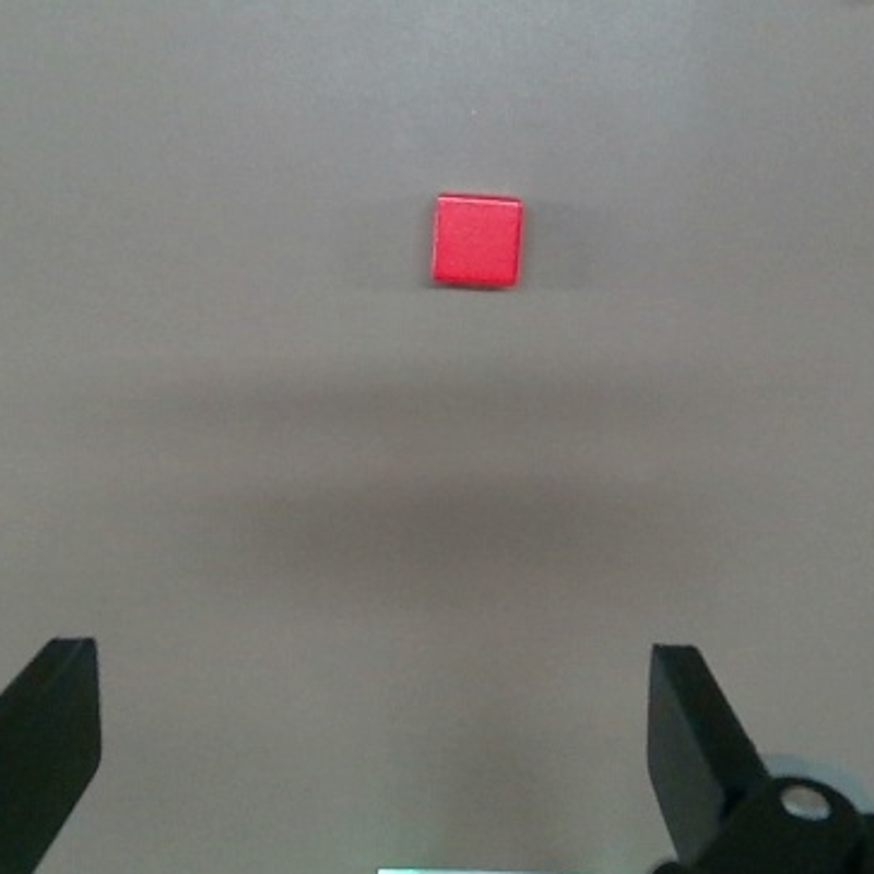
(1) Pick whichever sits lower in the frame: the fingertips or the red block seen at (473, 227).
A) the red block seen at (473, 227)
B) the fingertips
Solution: B)
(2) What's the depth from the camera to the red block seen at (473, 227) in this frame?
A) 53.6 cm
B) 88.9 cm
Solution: A)
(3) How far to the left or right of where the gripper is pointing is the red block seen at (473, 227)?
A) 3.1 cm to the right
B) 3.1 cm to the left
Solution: A)
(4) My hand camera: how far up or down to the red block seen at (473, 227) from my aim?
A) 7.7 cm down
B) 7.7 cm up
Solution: B)
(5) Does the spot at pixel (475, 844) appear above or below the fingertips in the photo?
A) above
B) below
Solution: B)
